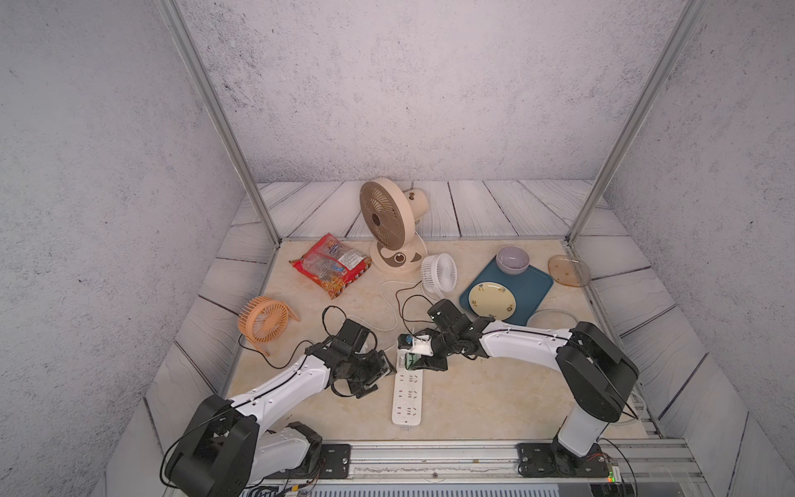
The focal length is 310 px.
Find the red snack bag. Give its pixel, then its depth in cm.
(333, 264), 107.7 cm
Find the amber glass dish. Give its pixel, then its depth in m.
(565, 270), 1.138 m
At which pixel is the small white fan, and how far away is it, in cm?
(439, 273), 98.5 cm
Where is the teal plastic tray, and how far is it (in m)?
(531, 287), 1.076 m
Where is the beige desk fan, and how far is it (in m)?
(390, 215), 0.933 m
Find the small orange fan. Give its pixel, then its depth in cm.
(260, 319), 88.2 cm
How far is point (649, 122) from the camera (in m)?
0.877
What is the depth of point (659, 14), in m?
0.737
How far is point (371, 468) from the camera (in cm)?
73.8
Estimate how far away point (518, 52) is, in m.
0.796
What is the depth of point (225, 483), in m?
0.399
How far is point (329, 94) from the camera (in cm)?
87.2
